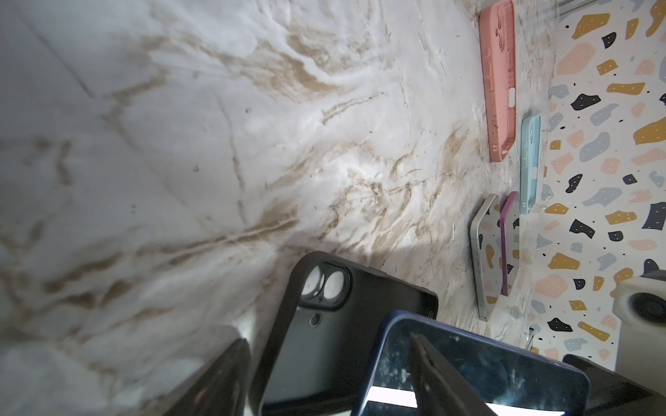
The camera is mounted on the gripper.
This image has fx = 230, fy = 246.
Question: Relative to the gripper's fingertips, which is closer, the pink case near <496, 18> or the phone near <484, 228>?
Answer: the phone

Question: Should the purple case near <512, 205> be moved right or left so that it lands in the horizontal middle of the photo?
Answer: left

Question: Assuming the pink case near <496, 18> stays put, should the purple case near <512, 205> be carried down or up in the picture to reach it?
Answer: up

